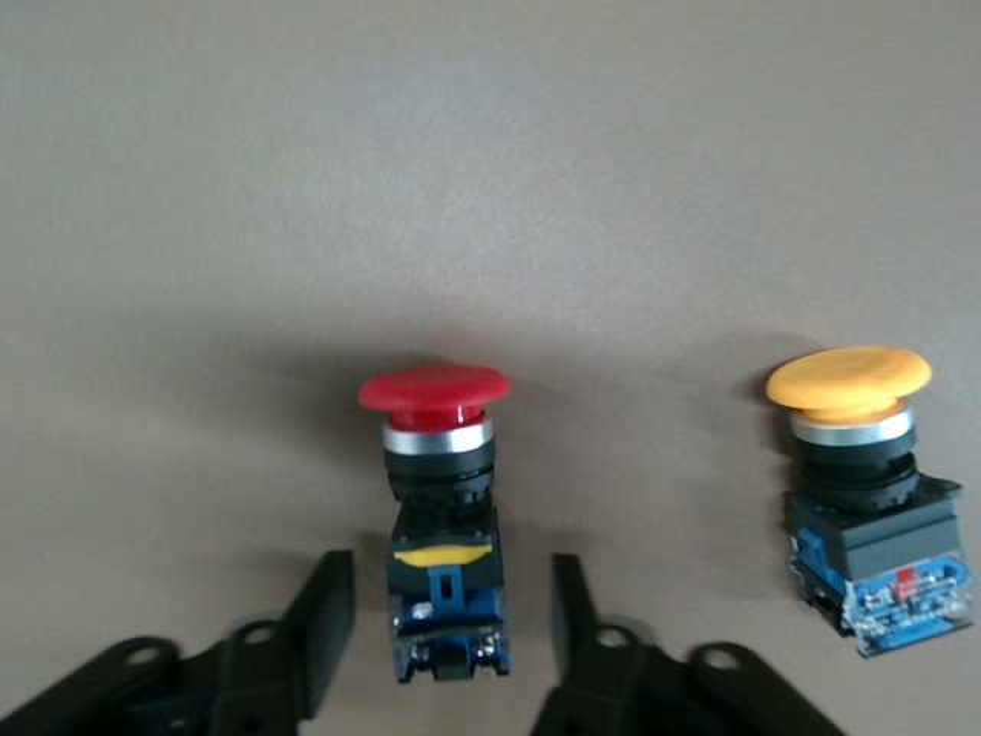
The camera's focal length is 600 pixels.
1. From the wrist camera view, is the orange-capped button at pixel (x=868, y=474) on the gripper's left side? Yes or no?
No.
2. Exercise: find the lateral displacement from the fingertips to the red button at pixel (x=436, y=459). Give it in centimeters.
The left/right displacement of the red button at pixel (x=436, y=459) relative to the tool tip is 0.4 centimeters left.
